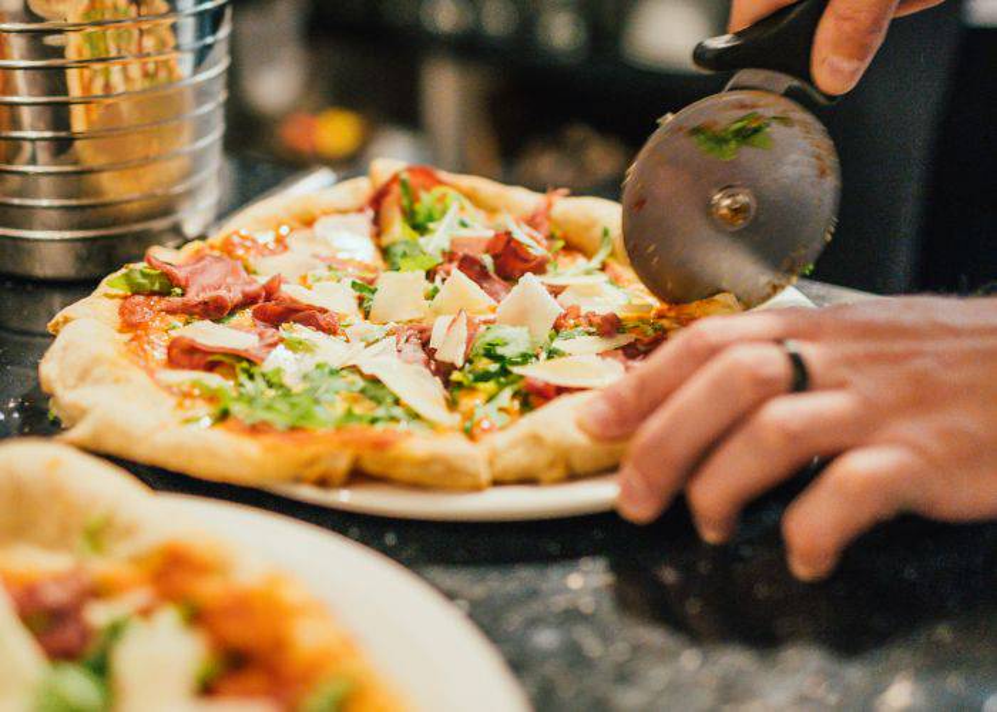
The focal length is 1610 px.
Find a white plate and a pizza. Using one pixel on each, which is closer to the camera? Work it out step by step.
White plate: pixel (493, 497), depth ≈ 58.5 cm
Pizza: pixel (365, 336), depth ≈ 69.2 cm
Comparison: 58.5 < 69.2
Answer: white plate
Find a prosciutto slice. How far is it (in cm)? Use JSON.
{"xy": [211, 286], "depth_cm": 71.9}
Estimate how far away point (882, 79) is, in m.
1.047
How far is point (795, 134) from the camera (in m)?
0.680
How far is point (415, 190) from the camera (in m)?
0.837
